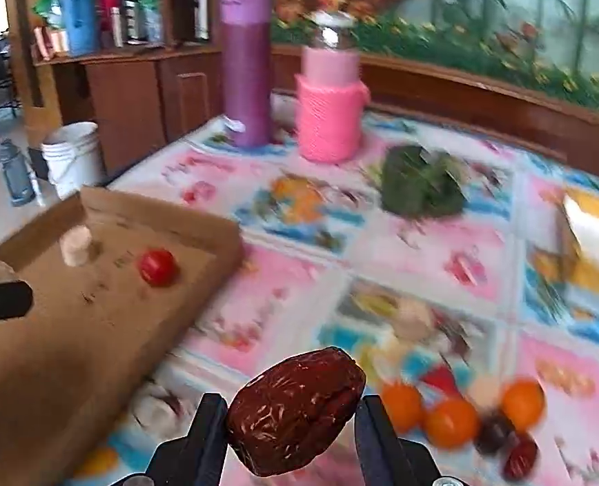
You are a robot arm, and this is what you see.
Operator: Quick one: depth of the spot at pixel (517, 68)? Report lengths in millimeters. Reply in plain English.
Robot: Roughly 1118 millimeters.
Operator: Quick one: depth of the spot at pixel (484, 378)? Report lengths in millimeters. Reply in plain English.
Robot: Roughly 238 millimeters.
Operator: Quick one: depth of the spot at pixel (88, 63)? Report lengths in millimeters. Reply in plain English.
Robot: Roughly 1519 millimeters.
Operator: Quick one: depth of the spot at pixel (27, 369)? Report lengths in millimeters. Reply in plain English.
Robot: Roughly 252 millimeters.
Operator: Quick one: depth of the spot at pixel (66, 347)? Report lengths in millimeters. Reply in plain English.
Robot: Roughly 272 millimeters.
